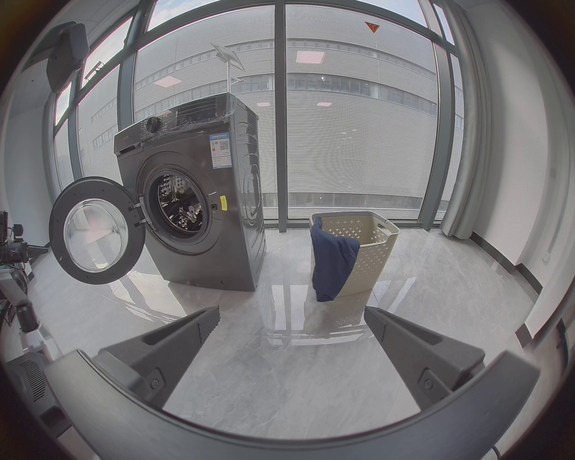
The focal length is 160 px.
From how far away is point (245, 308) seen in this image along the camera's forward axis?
0.68 metres

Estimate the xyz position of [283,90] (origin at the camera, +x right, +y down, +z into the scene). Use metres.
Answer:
(-0.033, -0.939, 0.833)

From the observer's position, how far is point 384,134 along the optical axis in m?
1.03

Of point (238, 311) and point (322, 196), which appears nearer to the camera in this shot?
point (238, 311)

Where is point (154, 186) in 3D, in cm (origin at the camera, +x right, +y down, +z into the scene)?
(-57.2, -18.8, 52.8)

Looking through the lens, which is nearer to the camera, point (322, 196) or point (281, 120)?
point (281, 120)

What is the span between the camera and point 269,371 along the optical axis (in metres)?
0.43

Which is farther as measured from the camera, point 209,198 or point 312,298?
point 312,298

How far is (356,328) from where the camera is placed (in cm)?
56.7

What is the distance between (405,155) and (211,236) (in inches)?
62.82

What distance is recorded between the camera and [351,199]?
1.34 m

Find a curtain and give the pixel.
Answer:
[473, 149]

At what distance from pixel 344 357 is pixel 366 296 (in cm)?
34.4

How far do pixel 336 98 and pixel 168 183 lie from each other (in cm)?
122.6

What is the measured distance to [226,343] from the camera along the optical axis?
517mm

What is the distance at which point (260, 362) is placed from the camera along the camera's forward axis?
0.46 m

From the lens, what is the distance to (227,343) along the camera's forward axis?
0.52 metres

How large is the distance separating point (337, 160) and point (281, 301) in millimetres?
1111
